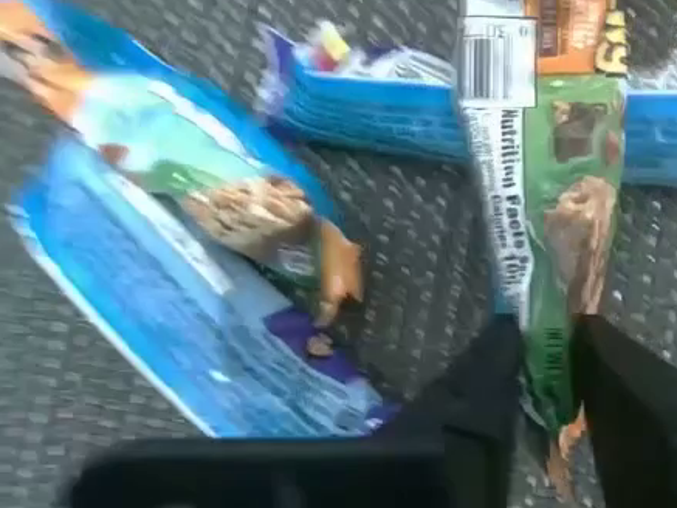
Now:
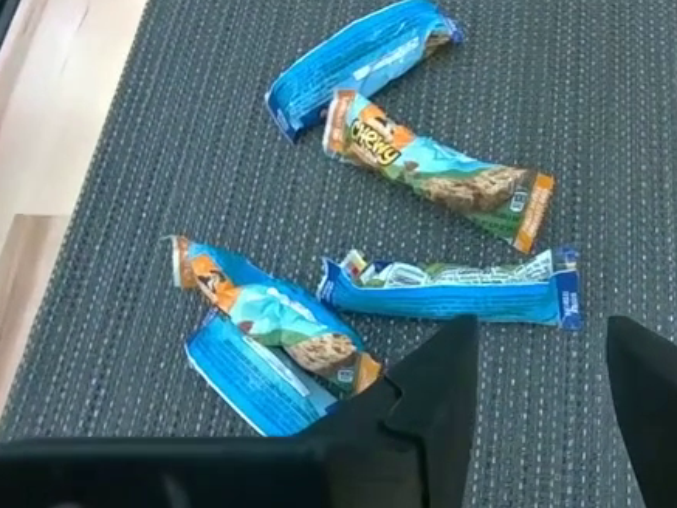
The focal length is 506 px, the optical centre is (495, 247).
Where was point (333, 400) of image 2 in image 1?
[284, 303]
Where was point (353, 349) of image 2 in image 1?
[307, 210]
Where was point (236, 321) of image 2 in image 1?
[92, 143]
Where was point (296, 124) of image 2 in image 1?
out of view
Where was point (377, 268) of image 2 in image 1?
[367, 58]
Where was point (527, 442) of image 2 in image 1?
hidden
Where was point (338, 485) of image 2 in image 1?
on the gripper
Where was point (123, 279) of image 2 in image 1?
out of view
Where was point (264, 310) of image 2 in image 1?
[144, 125]
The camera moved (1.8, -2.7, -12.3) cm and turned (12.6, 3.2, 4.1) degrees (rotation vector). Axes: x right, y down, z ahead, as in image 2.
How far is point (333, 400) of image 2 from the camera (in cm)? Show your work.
Same point in image 1: (284, 303)
Lens distortion: small
Without the rotation = (284, 303) rotated by (-12.6, -3.2, -4.1) degrees = (246, 441)
Shift in x = 246 − 333 = -87 px
Pixels from centre = 246 − 495 = -249 px
Depth = (focal length × move right − pixels from centre × move ahead) / shift = (506 × 1.8 − (-249) × (-12.3)) / (-87) = (910.8 − 3062.7) / (-87) = -2151.9 / (-87) = 24.7 cm
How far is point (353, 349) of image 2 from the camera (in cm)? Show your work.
Same point in image 1: (307, 210)
Lens distortion: small
Without the rotation = (307, 210) rotated by (-12.6, -3.2, -4.1) degrees = (274, 337)
Shift in x = 274 − 353 = -79 px
Pixels from centre = 274 − 495 = -221 px
Depth = (focal length × move right − pixels from centre × move ahead) / shift = (506 × 1.8 − (-221) × (-12.3)) / (-79) = (910.8 − 2718.3) / (-79) = -1807.5 / (-79) = 22.9 cm
